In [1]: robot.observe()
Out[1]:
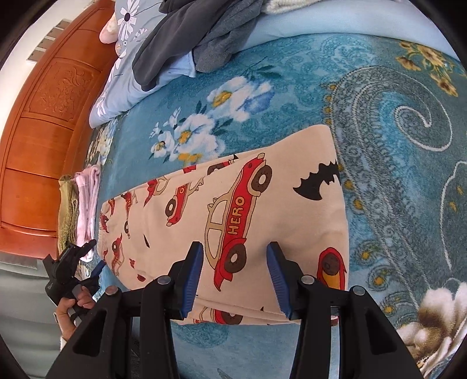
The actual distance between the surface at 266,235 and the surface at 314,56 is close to 20.7cm.
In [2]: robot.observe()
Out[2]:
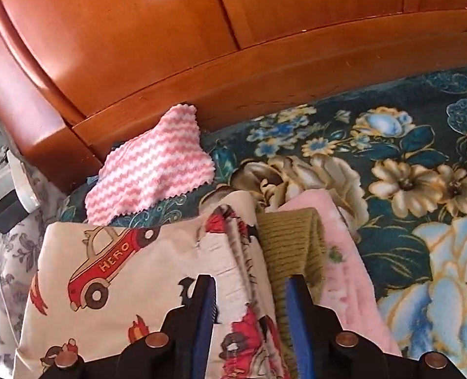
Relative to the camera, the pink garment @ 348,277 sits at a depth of 23.4cm.
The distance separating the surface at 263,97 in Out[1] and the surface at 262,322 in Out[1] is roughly 22.1cm.
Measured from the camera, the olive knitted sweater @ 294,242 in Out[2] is 19.3cm away.
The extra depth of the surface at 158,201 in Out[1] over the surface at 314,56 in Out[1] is 9.0cm.
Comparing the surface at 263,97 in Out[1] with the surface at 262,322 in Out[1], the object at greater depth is the surface at 263,97 in Out[1].
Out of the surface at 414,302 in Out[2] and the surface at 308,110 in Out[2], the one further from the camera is the surface at 308,110 in Out[2].
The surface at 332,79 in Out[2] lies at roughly 43.3cm from the camera.
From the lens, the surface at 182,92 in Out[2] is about 43.4cm away.
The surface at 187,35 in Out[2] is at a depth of 36.8cm.
